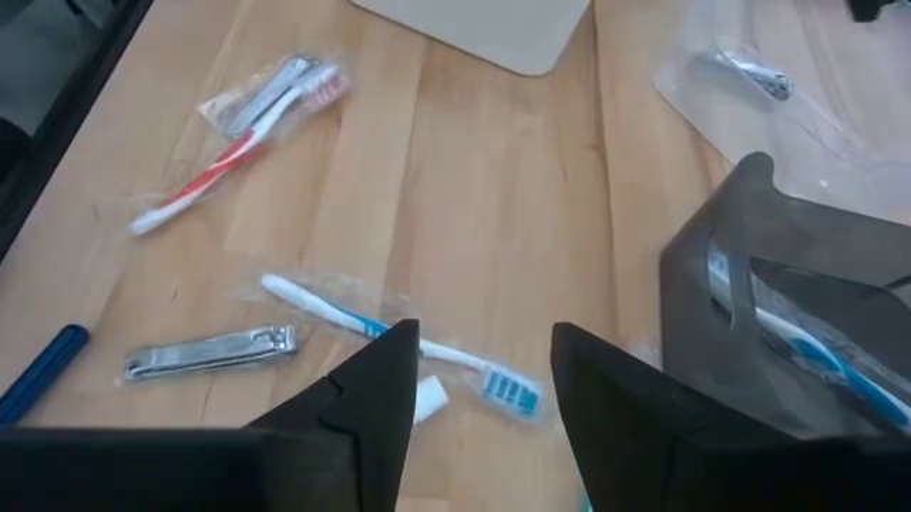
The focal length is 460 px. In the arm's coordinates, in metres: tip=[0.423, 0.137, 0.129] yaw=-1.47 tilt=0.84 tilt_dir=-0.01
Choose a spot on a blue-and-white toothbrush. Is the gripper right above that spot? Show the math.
Blue-and-white toothbrush: pixel (450, 354)
Going straight down, the gripper lands at: (437, 421)
Error right in the picture: about 0.005 m
Error up in the picture: about 0.033 m
Picture right, in the arm's axes = (cos(yaw), sin(yaw)) = (cos(-1.47), sin(-1.47)) = (0.101, -0.995)
Picture up, in the arm's axes = (-sin(yaw), cos(yaw)) = (0.995, 0.101)
Move = error right * picture right + error up * picture up = 0.005 * (0.101, -0.995) + 0.033 * (0.995, 0.101) = (0.033, -0.002) m
Target = tip + move = (0.423, 0.137) + (0.033, -0.002) = (0.456, 0.135) m
Length of the move = sqrt(0.033^2 + (-0.002)^2) = 0.033 m
Lined up (within 0.02 m)? 0.033 >= 0.02, so no
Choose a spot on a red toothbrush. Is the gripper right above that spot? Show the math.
Red toothbrush: pixel (215, 171)
Going straight down, the gripper lands at: (437, 421)
Error right in the picture: about -0.134 m
Error up in the picture: about 0.134 m
Picture right, in the arm's axes = (cos(yaw), sin(yaw)) = (cos(-1.47), sin(-1.47)) = (0.101, -0.995)
Picture up, in the arm's axes = (-sin(yaw), cos(yaw)) = (0.995, 0.101)
Move = error right * picture right + error up * picture up = -0.134 * (0.101, -0.995) + 0.134 * (0.995, 0.101) = (0.120, 0.147) m
Target = tip + move = (0.423, 0.137) + (0.120, 0.147) = (0.543, 0.284) m
Length of the move = sqrt(0.120^2 + 0.147^2) = 0.190 m
Lined up (within 0.02 m)? 0.190 >= 0.02, so no
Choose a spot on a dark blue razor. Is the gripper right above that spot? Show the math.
Dark blue razor: pixel (40, 373)
Going straight down, the gripper lands at: (437, 421)
Error right in the picture: about -0.182 m
Error up in the picture: about 0.014 m
Picture right, in the arm's axes = (cos(yaw), sin(yaw)) = (cos(-1.47), sin(-1.47)) = (0.101, -0.995)
Picture up, in the arm's axes = (-sin(yaw), cos(yaw)) = (0.995, 0.101)
Move = error right * picture right + error up * picture up = -0.182 * (0.101, -0.995) + 0.014 * (0.995, 0.101) = (-0.004, 0.183) m
Target = tip + move = (0.423, 0.137) + (-0.004, 0.183) = (0.419, 0.320) m
Length of the move = sqrt((-0.004)^2 + 0.183^2) = 0.183 m
Lined up (within 0.02 m)? 0.183 >= 0.02, so no
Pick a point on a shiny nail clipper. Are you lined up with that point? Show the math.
Shiny nail clipper: pixel (211, 353)
Going straight down, the gripper lands at: (437, 421)
Error right in the picture: about -0.112 m
Error up in the picture: about 0.027 m
Picture right, in the arm's axes = (cos(yaw), sin(yaw)) = (cos(-1.47), sin(-1.47)) = (0.101, -0.995)
Picture up, in the arm's axes = (-sin(yaw), cos(yaw)) = (0.995, 0.101)
Move = error right * picture right + error up * picture up = -0.112 * (0.101, -0.995) + 0.027 * (0.995, 0.101) = (0.016, 0.114) m
Target = tip + move = (0.423, 0.137) + (0.016, 0.114) = (0.439, 0.251) m
Length of the move = sqrt(0.016^2 + 0.114^2) = 0.115 m
Lined up (within 0.02 m)? 0.115 >= 0.02, so no
